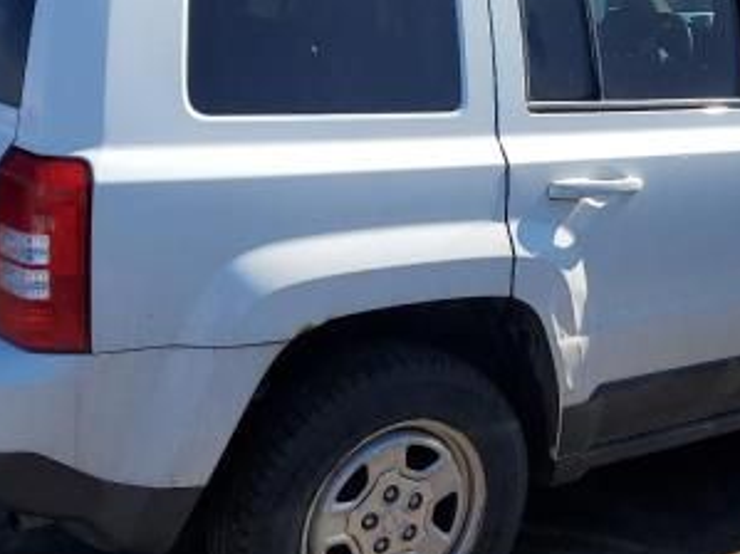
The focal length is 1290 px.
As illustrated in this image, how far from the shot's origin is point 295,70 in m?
2.96

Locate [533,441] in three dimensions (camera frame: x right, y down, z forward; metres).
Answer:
(0.45, 0.45, 3.53)

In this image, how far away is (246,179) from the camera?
280 cm

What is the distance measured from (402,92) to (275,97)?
33 cm

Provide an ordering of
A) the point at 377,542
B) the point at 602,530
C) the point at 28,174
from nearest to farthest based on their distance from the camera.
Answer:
the point at 28,174 < the point at 377,542 < the point at 602,530

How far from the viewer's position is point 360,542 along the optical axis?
3.23m

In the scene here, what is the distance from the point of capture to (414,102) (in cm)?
308

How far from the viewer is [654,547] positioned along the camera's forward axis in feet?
12.9

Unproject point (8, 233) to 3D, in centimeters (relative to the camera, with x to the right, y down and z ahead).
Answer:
(-75, -9, 277)

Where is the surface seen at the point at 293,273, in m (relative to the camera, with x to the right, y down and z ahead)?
(-0.17, -0.01, 2.85)

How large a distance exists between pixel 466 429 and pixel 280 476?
19.9 inches

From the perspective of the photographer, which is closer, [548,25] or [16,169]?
[16,169]

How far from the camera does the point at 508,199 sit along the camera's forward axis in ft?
10.3

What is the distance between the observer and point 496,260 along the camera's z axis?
311 cm

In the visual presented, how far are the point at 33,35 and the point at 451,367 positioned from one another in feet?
4.07

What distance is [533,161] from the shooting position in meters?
3.17

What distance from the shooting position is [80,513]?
2.92 m

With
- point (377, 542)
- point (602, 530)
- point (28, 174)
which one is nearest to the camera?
point (28, 174)

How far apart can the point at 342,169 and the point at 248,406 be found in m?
0.58

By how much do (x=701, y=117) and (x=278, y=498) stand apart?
5.12 feet

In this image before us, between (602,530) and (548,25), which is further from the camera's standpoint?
(602,530)

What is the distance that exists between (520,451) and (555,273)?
49 centimetres

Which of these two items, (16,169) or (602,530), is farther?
(602,530)
